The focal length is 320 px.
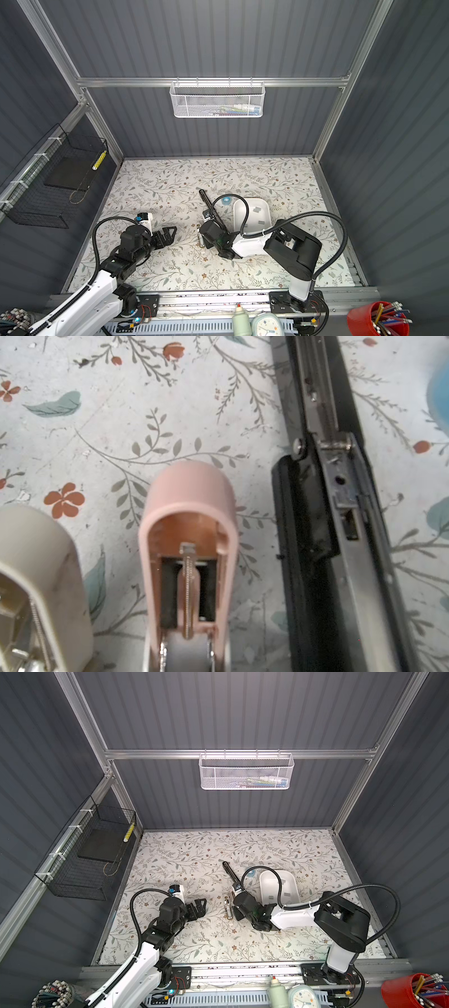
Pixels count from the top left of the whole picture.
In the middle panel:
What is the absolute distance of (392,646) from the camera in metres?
0.10

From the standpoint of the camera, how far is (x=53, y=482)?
0.14 meters

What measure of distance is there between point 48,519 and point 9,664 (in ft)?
0.17

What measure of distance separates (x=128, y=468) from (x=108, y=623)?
6.4cm

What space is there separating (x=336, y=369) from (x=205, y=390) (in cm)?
6.1

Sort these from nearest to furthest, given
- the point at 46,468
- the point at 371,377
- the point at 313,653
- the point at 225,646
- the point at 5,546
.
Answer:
the point at 5,546
the point at 225,646
the point at 313,653
the point at 46,468
the point at 371,377

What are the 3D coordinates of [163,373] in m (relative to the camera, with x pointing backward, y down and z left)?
(-0.166, -0.064, 0.033)

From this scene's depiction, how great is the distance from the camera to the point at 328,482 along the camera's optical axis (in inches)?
4.60

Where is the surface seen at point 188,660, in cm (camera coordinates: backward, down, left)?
(-9.1, 4.2, 1.1)

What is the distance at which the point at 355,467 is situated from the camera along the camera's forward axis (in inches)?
4.87

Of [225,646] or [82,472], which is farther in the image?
[82,472]

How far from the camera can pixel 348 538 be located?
0.11 m

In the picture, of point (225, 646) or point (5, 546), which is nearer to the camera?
point (5, 546)

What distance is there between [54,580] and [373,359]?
0.18m

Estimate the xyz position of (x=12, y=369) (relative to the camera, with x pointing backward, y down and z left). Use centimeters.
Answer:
(-15.9, -6.6, 11.2)

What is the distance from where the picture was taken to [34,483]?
0.14m

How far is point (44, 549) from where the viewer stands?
65 mm

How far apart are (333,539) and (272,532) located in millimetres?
32

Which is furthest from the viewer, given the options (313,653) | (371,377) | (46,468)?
(371,377)

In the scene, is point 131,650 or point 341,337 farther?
point 341,337

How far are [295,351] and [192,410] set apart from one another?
52 mm

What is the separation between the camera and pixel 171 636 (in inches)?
3.54

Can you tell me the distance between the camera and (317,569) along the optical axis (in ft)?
0.39
